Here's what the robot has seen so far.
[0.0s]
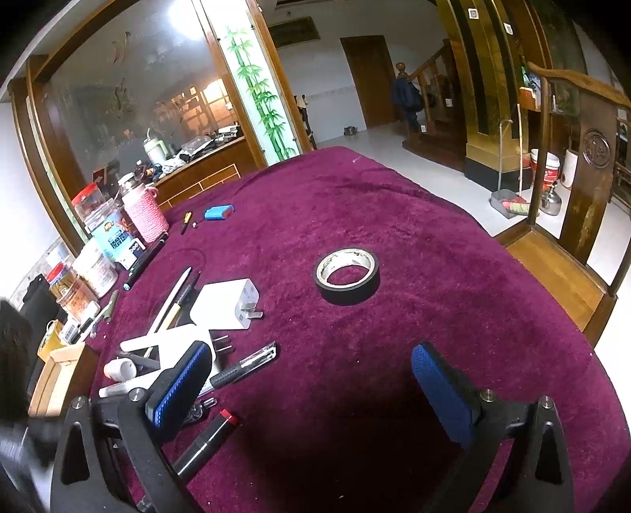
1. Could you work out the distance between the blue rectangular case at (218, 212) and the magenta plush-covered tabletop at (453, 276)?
0.426 meters
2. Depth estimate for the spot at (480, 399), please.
0.060 meters
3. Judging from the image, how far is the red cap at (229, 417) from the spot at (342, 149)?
0.643 meters
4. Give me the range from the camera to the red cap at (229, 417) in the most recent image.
0.143 meters
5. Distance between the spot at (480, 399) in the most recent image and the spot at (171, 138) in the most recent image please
1.558 meters
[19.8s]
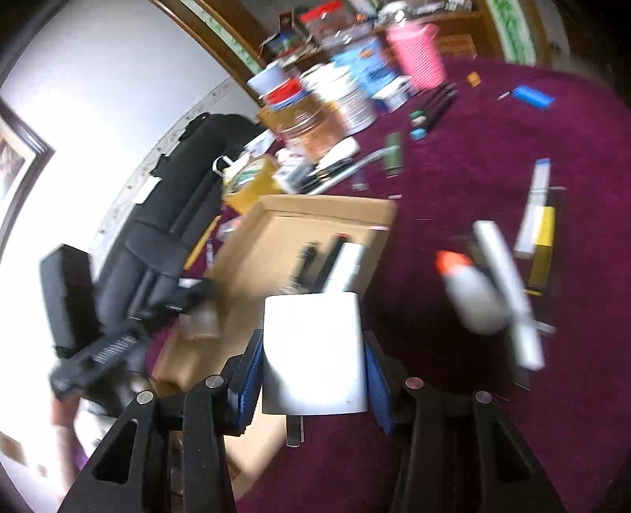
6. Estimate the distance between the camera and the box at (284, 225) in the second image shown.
0.321 meters
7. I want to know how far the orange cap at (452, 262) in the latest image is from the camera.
0.164 meters
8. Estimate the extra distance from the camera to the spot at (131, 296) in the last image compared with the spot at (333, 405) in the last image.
0.855 meters
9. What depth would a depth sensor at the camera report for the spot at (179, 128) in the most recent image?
1.179 meters
